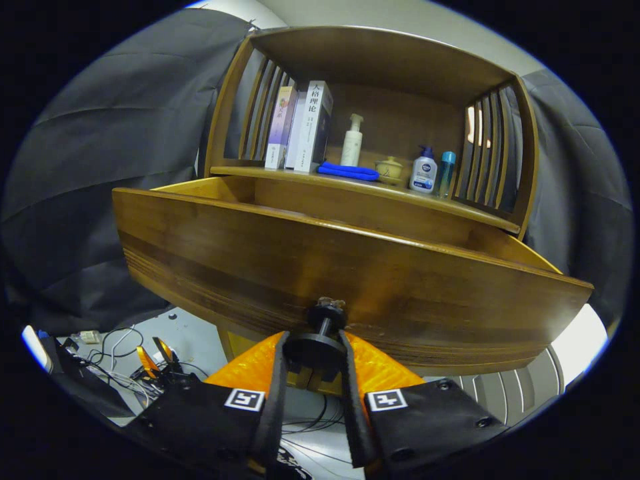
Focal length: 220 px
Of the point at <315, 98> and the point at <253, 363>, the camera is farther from the point at <315, 98>.
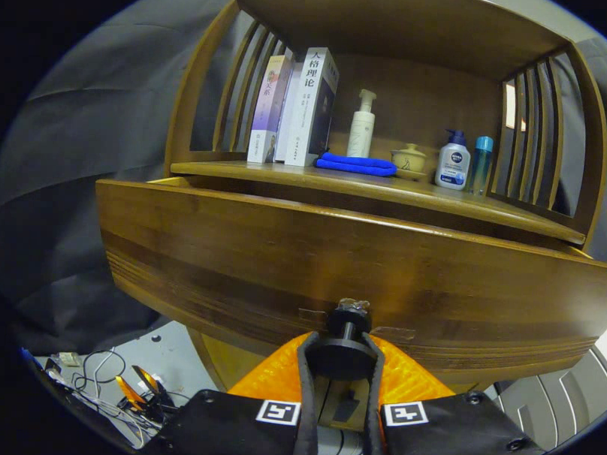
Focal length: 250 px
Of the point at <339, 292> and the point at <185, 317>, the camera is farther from the point at <185, 317>.
